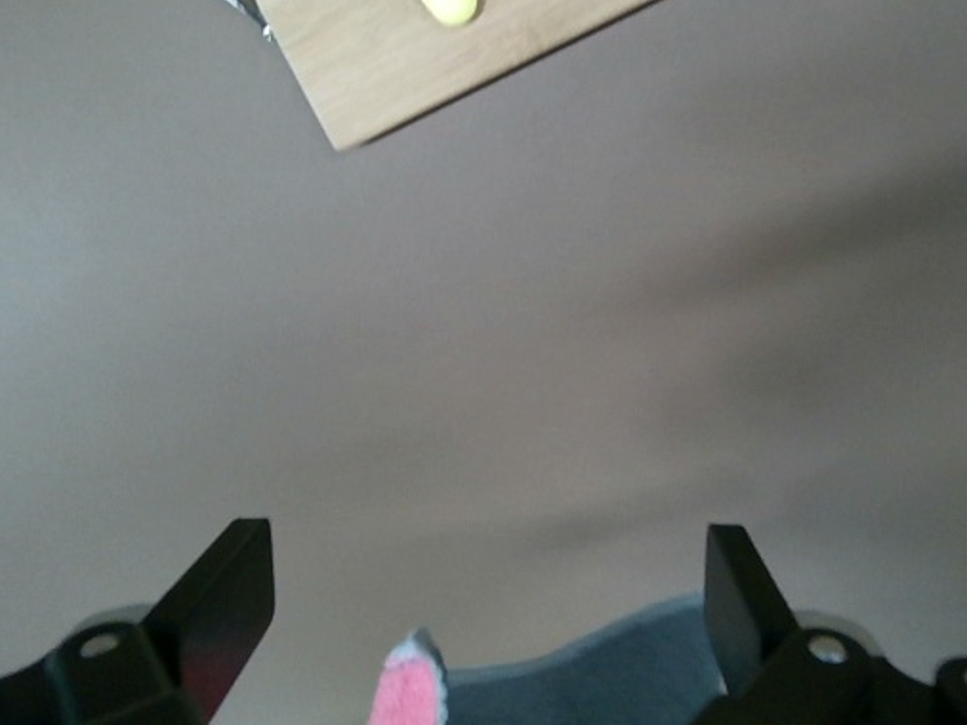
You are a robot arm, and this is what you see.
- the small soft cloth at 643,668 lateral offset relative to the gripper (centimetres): 3.9 to the right
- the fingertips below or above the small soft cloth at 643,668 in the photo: above
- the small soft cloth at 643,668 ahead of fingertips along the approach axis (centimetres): 3.3
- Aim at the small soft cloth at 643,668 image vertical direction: down
